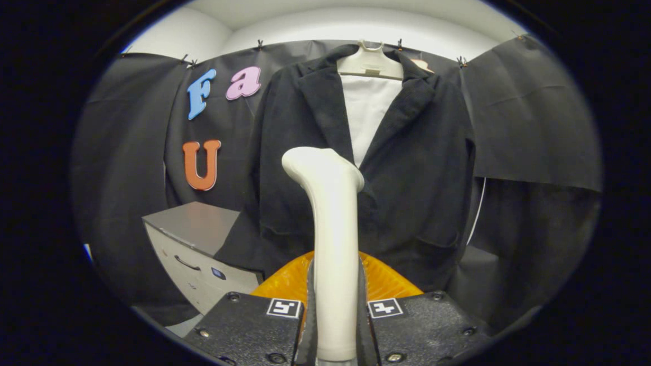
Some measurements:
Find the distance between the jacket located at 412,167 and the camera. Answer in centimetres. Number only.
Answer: 25.4
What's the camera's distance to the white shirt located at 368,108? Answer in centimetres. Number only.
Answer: 27.2
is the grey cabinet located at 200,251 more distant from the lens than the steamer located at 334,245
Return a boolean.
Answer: true
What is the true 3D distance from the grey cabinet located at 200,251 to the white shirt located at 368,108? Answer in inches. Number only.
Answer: 19.5
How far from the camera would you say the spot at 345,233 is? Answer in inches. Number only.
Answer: 4.3
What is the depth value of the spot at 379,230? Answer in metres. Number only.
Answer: 0.258
